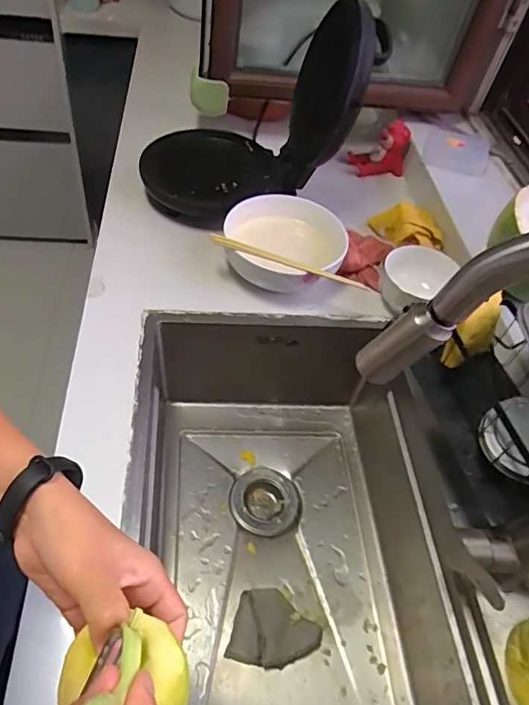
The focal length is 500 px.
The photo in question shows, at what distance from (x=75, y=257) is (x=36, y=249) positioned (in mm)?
186

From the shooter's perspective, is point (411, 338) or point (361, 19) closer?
point (411, 338)

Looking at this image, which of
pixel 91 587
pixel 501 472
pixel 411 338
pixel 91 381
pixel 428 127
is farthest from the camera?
pixel 428 127

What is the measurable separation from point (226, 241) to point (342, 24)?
36.7cm

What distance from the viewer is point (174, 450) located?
839 millimetres

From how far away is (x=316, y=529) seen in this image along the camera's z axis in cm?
80.0

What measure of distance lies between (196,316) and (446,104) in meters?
0.75

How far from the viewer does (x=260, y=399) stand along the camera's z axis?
93.9cm

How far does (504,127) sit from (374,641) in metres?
1.03

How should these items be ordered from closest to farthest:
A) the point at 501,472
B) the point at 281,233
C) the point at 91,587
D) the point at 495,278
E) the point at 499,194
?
the point at 91,587 < the point at 495,278 < the point at 501,472 < the point at 281,233 < the point at 499,194

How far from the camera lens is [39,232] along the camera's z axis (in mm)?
2043

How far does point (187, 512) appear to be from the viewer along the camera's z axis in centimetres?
78.5

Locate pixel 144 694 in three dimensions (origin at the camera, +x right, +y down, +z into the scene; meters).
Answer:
(-0.051, 0.145, 0.208)

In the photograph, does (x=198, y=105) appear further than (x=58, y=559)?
Yes

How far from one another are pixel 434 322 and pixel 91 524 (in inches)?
10.78

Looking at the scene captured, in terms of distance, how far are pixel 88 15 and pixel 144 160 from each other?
975mm

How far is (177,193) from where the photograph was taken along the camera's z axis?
2.833ft

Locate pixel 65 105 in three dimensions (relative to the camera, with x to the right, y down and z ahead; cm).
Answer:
(-69.3, -85.7, 166.9)

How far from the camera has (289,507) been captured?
82.3cm

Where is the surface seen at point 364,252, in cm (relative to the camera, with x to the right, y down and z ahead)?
(16.8, -17.2, 87.4)

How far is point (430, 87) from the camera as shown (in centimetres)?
105.8

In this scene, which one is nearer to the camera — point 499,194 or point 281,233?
point 281,233

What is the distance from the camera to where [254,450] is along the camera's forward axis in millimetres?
871
